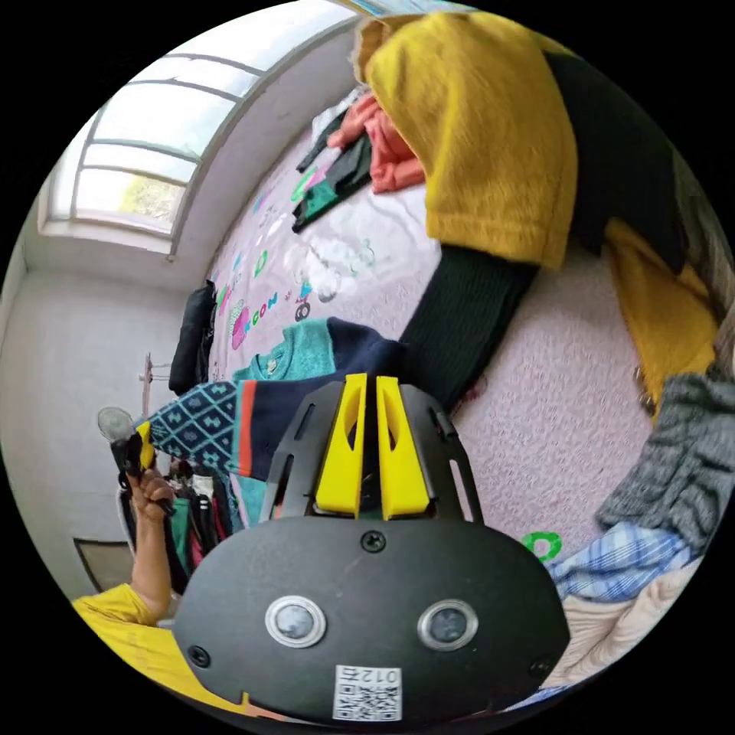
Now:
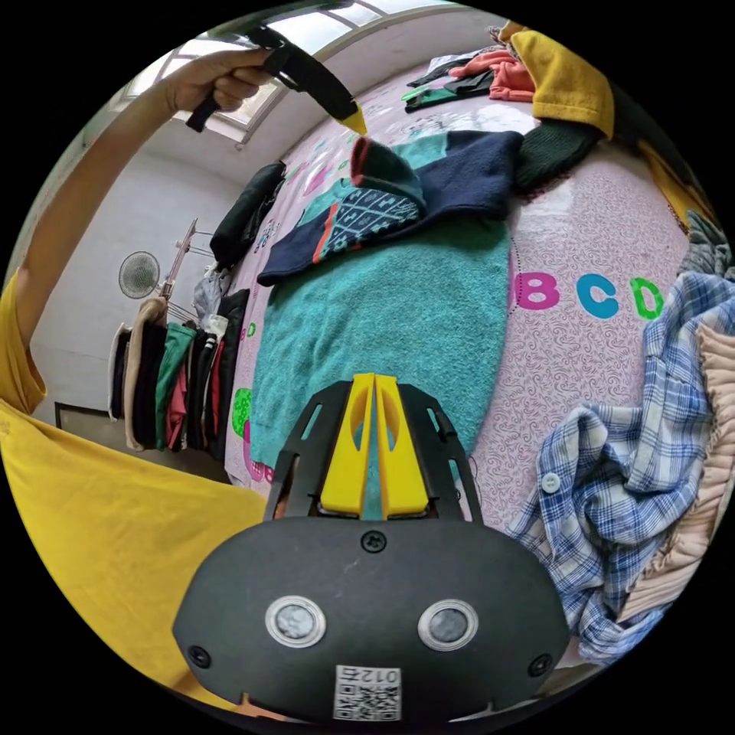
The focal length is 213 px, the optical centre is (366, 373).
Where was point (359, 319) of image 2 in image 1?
hidden
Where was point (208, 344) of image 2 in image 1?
[203, 505]
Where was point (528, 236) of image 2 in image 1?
hidden
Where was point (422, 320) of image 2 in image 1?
hidden
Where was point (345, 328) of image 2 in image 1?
hidden
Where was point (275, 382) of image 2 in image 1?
hidden
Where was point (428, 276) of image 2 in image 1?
hidden
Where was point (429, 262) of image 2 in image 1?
hidden
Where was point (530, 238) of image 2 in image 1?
hidden
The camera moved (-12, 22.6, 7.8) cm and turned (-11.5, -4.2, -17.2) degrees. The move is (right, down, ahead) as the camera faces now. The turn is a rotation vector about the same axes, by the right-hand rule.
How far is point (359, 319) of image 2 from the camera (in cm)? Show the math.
In image 1: hidden, so can't triangulate
Depth: about 23.2 cm
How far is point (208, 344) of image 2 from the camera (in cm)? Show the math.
In image 1: (203, 505)
Lens distortion: too large to triangulate
Depth: about 48.9 cm
